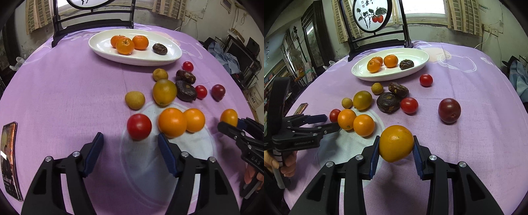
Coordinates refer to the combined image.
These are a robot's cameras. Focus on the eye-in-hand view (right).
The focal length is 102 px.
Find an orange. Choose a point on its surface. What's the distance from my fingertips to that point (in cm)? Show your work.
Where the fingertips would meet: pixel (397, 141), depth ≈ 12.9 cm
Orange: pixel (396, 143), depth ≈ 9.3 cm
Ahead = object depth - fingertip depth = 9.3 - 12.9 = -3.6 cm
Right of the fingertips ≈ -0.1 cm
Down from the fingertips ≈ -0.8 cm
Distance = √(ahead² + right² + down²) = √((-3.6)² + (-0.1)² + (-0.8)²) = 3.7 cm
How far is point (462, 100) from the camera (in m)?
0.173
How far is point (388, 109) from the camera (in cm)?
17.3
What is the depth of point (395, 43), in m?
0.427
